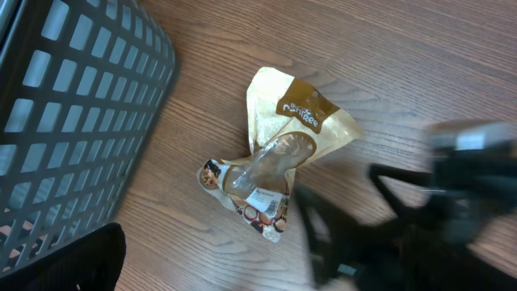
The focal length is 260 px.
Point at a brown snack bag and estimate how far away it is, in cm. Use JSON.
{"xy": [300, 128], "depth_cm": 32.6}
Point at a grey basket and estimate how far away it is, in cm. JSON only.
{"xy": [90, 64], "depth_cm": 23.6}
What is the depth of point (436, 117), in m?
0.355
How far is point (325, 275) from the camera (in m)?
0.158
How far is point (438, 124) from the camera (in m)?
0.355
